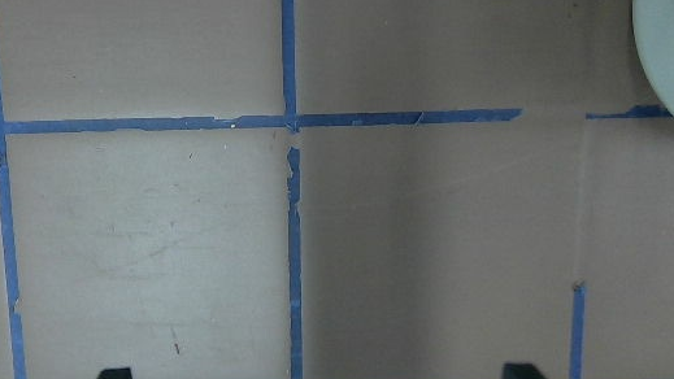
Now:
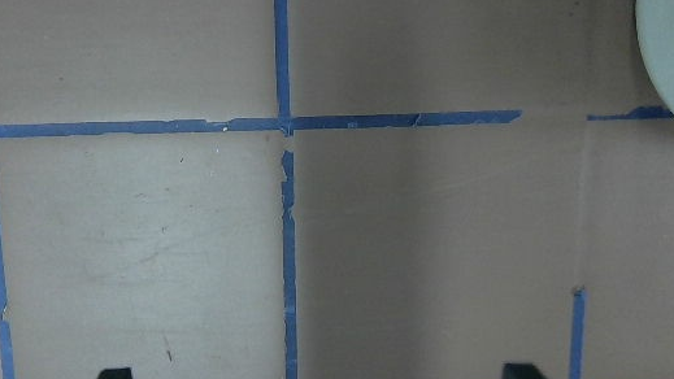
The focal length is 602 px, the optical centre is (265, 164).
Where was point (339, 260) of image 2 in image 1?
[344, 255]
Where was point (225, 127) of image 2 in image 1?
[233, 124]
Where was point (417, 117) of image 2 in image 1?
[420, 115]
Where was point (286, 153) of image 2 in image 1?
[292, 150]
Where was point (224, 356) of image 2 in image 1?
[230, 349]
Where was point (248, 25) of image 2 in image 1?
[256, 25]
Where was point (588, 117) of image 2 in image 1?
[587, 115]
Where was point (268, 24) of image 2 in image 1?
[275, 24]
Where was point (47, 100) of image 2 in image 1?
[60, 97]
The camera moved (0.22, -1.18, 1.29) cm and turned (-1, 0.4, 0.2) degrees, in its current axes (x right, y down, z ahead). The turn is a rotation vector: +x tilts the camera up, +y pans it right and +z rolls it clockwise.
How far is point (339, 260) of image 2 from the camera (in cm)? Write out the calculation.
In image 1: (344, 255)
Lens distortion: small
Without the rotation = (344, 255) rotated by (1, -0.4, -0.2) degrees = (340, 244)
Parallax in y = 244 - 260 = -16 px
Pixels from centre = 244 - 164 = 80 px
Depth = (focal length * move down - pixels from centre * move ahead) / parallax = (602 * (-1.18) - 80 * 1.29) / (-16) = (-710.36 - 103.2) / (-16) = -813.56 / (-16) = 50.8 cm
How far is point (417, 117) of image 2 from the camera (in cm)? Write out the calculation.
In image 1: (420, 115)
Lens distortion: small
Without the rotation = (420, 115) rotated by (1, -0.4, -0.2) degrees = (416, 104)
Parallax in y = 104 - 117 = -13 px
Pixels from centre = 104 - 164 = -60 px
Depth = (focal length * move down - pixels from centre * move ahead) / parallax = (602 * (-1.18) - (-60) * 1.29) / (-13) = (-710.36 - (-77.4)) / (-13) = -632.96 / (-13) = 48.7 cm
